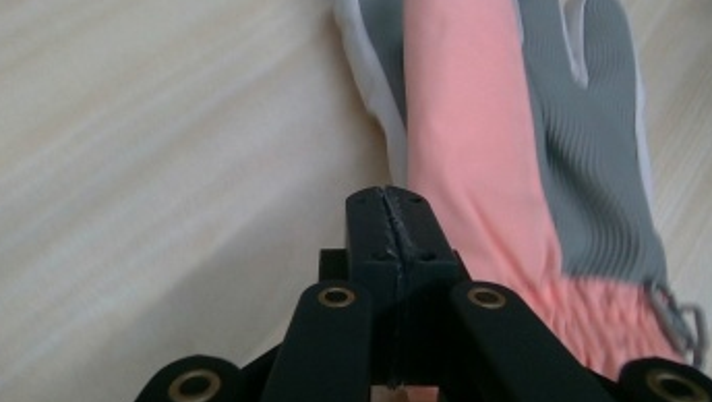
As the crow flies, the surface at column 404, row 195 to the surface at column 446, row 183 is 1.0 inches.
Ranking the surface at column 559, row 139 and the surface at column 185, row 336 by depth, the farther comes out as the surface at column 559, row 139.
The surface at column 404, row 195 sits 4.2 inches from the camera.
